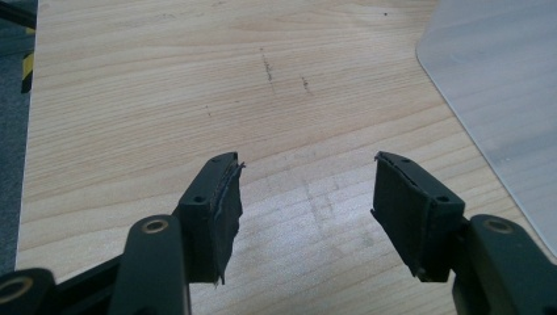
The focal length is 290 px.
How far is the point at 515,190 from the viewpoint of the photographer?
5.97 inches

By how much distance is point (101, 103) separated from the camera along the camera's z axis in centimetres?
17.6

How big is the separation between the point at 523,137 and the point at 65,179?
242mm

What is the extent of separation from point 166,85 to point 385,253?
161 millimetres

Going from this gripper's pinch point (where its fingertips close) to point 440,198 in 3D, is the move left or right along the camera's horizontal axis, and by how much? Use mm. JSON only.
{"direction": "right", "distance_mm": 30}

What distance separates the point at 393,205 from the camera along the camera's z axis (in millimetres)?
88

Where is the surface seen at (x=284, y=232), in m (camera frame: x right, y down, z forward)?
(0.003, 0.038, 0.142)

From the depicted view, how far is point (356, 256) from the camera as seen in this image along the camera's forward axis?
138mm

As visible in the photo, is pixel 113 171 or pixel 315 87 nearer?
pixel 113 171

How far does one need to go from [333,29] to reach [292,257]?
6.28 inches

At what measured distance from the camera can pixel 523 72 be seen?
134 mm

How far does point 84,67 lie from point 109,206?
0.338ft

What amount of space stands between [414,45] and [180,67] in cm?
16.2

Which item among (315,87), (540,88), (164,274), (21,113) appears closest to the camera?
(164,274)

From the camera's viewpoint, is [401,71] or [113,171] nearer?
[113,171]

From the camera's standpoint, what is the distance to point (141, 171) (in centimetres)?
15.7

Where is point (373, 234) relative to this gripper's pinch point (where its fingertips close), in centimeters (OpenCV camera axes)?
(3.7, 3.3, 3.0)

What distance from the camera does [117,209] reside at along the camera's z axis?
0.147 m

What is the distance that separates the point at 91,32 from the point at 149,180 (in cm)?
13.0

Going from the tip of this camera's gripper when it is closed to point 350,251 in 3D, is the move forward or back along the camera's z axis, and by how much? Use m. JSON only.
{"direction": "forward", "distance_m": 0.026}

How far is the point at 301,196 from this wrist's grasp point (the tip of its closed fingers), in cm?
4.1

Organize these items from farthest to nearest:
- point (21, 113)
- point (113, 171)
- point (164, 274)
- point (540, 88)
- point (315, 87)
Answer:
point (21, 113) → point (315, 87) → point (113, 171) → point (540, 88) → point (164, 274)

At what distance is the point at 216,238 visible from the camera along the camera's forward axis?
0.073 meters

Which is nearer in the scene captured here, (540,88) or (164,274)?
(164,274)

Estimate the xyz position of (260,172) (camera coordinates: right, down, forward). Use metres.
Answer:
(-0.009, 0.009, 0.157)

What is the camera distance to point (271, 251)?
0.139m

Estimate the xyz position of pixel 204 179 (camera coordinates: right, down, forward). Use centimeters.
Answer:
(-2.1, 0.7, 8.2)
